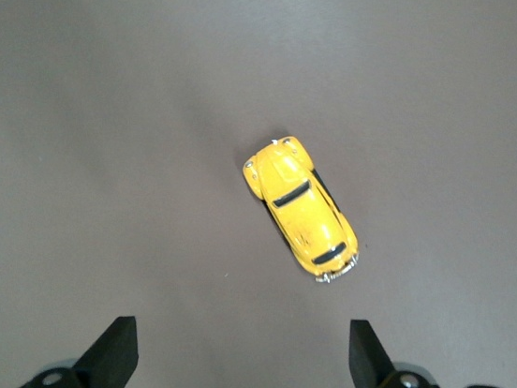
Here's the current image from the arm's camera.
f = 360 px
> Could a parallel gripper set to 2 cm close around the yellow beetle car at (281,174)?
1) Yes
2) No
2)
